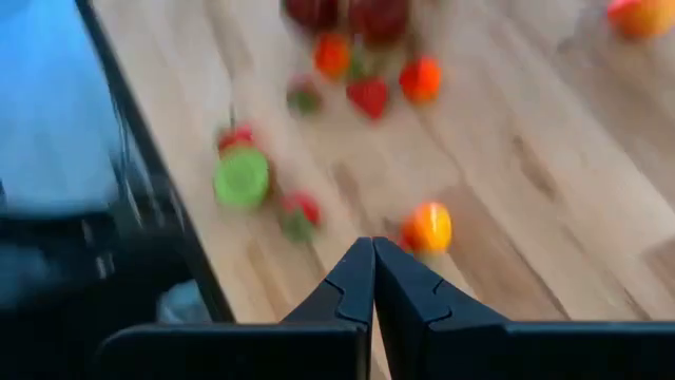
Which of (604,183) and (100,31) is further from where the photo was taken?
(100,31)

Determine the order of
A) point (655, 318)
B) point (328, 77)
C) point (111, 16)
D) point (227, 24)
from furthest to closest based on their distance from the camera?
1. point (111, 16)
2. point (227, 24)
3. point (328, 77)
4. point (655, 318)

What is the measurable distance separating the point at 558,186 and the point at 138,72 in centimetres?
40.4

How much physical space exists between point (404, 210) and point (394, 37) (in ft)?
0.439

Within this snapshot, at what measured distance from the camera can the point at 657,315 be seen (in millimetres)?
208

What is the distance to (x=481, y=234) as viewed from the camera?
24.2 cm

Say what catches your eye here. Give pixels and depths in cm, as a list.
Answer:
- orange fruit (429, 226): 23.0 cm
- lime-green slice (242, 176): 26.7 cm

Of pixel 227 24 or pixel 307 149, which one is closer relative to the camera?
pixel 307 149

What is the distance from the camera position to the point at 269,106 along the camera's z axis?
0.305m

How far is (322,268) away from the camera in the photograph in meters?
0.275

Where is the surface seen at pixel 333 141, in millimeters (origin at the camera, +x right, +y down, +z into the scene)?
(-8, -40, 283)

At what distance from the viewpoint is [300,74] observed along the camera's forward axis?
0.299 metres

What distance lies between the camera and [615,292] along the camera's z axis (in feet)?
0.707

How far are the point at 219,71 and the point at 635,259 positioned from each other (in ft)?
1.180

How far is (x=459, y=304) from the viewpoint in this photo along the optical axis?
64 mm

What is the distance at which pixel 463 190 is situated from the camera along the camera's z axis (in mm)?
248

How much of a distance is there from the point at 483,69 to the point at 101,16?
1.369 feet

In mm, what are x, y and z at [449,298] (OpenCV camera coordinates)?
(21, 21, 66)
